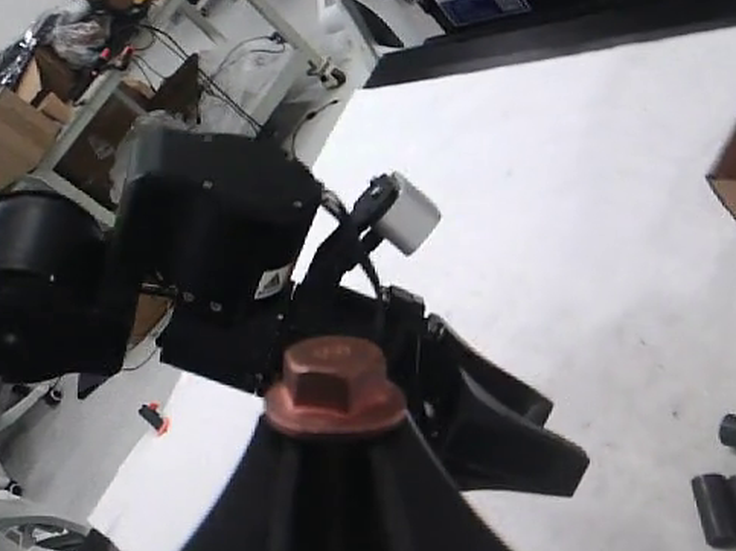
### camera to the copper bolt at (x=329, y=390) distance pls
Answer in centimetres.
9.9 cm

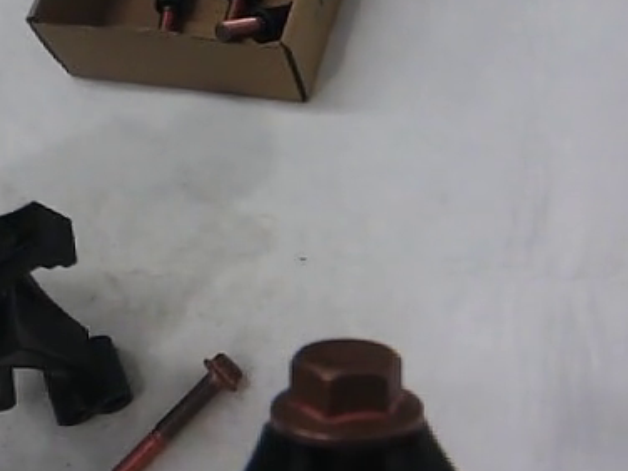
### camera to the cardboard box at (x=169, y=55) distance pls
Answer in centimetres.
44.4 cm

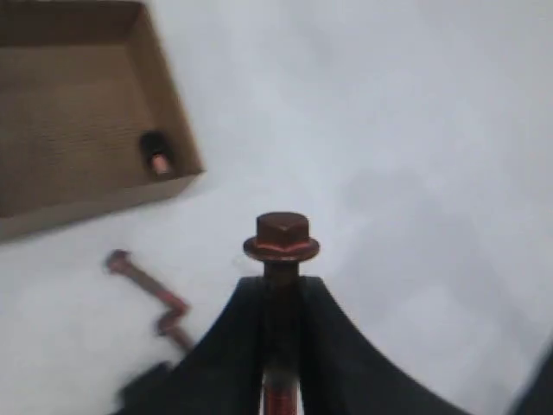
### camera to the copper-coloured bolt at (x=281, y=239) distance pls
Answer in centimetres.
9.5 cm

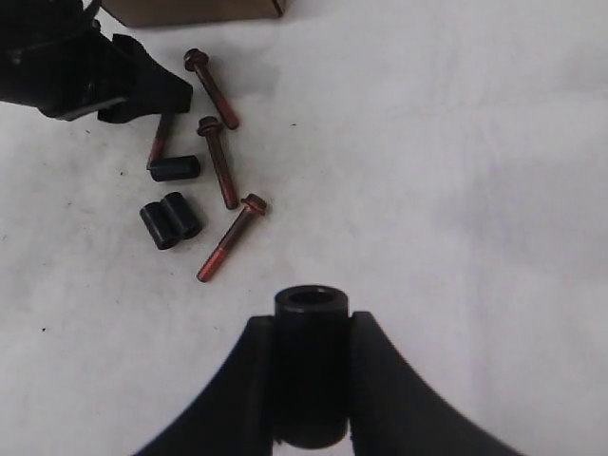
### camera to the black cylindrical sleeve at (x=311, y=381) distance pls
Answer in centimetres.
10.3 cm

